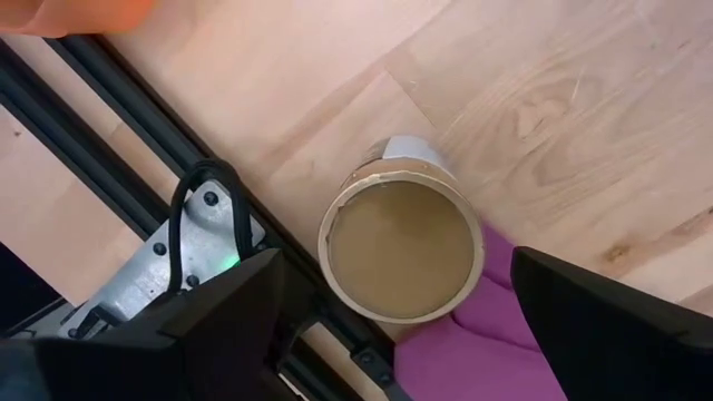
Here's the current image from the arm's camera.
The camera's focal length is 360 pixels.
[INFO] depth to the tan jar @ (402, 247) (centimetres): 13.0
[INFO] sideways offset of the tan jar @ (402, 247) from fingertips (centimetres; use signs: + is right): +0.5
